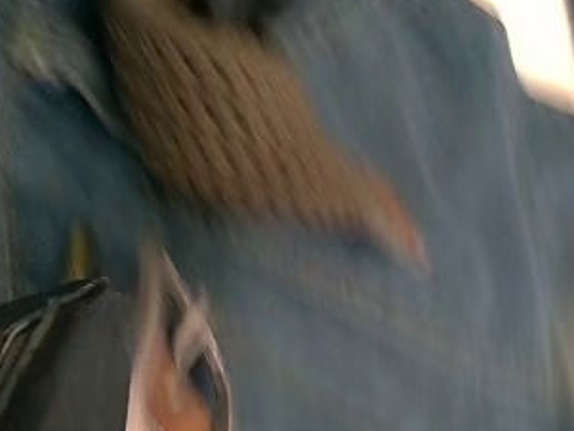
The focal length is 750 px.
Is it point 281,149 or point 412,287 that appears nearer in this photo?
point 281,149

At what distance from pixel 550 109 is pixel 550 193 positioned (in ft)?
0.16

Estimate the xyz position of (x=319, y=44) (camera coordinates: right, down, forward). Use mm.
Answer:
(10, -50, 227)

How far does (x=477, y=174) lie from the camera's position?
0.943ft

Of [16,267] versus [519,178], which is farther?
[519,178]

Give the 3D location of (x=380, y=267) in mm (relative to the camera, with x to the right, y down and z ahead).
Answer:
(28, 16, 222)

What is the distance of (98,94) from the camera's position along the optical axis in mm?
150

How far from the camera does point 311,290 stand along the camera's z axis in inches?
7.57

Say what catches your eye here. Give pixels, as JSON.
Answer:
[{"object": "buckle", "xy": [182, 409]}]

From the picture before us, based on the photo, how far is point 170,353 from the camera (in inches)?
5.52

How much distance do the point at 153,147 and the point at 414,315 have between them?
10.9 cm

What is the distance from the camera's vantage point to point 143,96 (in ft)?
0.50

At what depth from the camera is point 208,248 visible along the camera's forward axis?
0.16 meters

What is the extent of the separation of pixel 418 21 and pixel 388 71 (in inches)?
1.48

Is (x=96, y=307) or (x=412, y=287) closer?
(x=96, y=307)

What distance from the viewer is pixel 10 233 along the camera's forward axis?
129 millimetres

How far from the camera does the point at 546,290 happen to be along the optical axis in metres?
0.31

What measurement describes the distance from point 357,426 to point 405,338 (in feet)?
0.13
